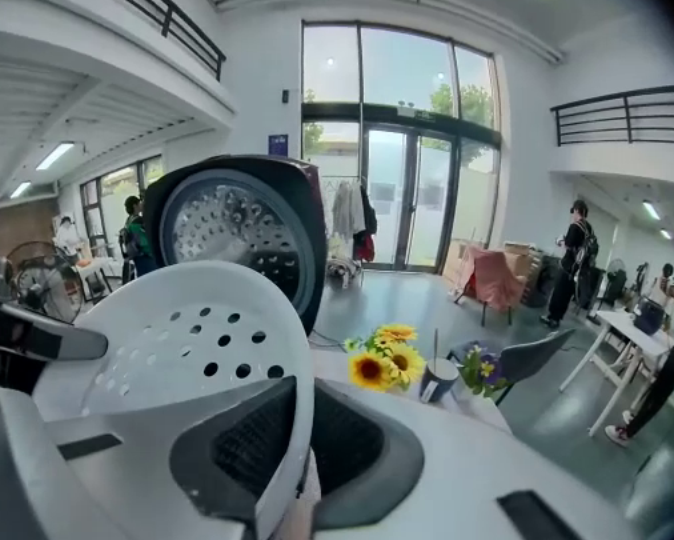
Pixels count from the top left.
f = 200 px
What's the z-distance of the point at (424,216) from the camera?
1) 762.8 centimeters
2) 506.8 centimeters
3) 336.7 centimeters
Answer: 3)
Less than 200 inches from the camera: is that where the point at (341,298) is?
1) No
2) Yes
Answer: 2)
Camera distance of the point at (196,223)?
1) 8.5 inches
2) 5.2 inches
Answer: 1)
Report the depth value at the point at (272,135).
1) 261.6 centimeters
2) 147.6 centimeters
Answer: 1)
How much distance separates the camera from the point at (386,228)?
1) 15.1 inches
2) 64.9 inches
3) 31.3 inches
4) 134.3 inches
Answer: 4)
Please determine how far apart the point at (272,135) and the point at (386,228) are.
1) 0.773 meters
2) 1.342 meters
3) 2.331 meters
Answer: 3)
